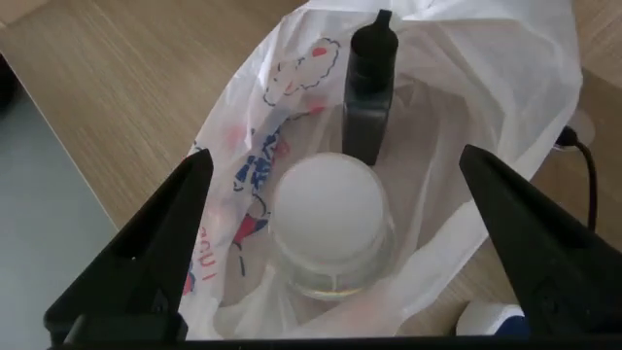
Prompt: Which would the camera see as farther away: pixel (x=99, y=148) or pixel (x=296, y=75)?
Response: pixel (x=99, y=148)

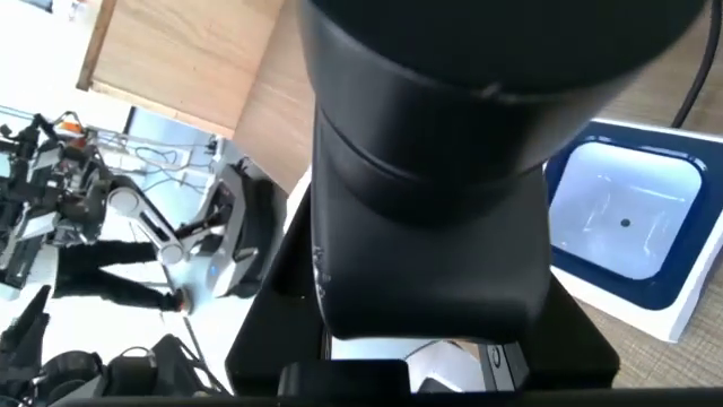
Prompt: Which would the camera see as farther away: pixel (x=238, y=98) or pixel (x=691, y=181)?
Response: pixel (x=238, y=98)

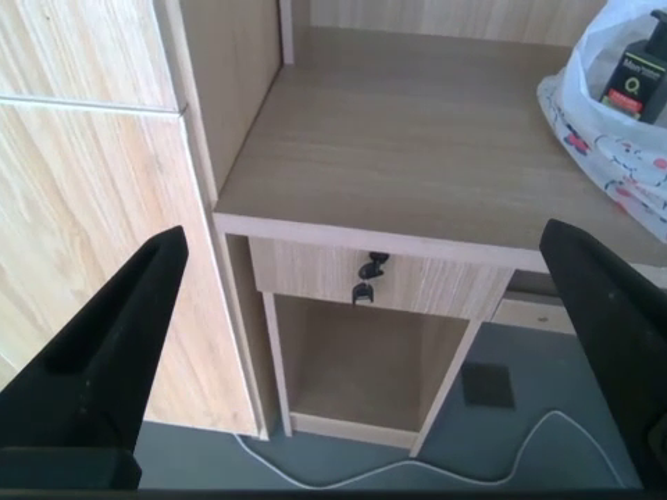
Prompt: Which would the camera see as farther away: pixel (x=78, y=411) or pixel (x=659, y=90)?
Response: pixel (x=659, y=90)

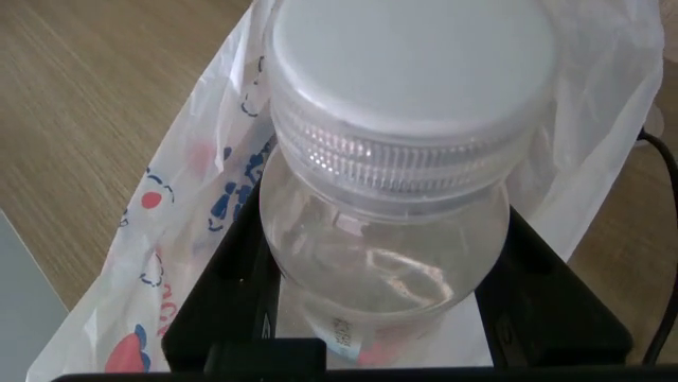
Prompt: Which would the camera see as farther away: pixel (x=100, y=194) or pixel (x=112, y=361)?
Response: pixel (x=100, y=194)

